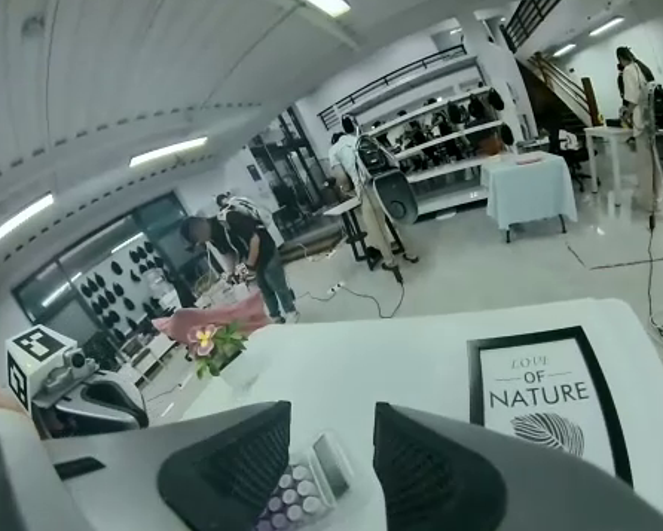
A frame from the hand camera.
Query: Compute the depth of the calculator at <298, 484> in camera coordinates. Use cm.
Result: around 18.9cm
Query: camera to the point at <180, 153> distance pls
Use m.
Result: around 3.528m
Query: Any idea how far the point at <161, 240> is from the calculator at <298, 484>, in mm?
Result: around 5017mm
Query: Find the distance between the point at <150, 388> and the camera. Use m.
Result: around 2.526m
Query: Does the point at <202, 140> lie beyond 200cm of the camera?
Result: yes
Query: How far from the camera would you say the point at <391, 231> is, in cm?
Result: around 251.8cm
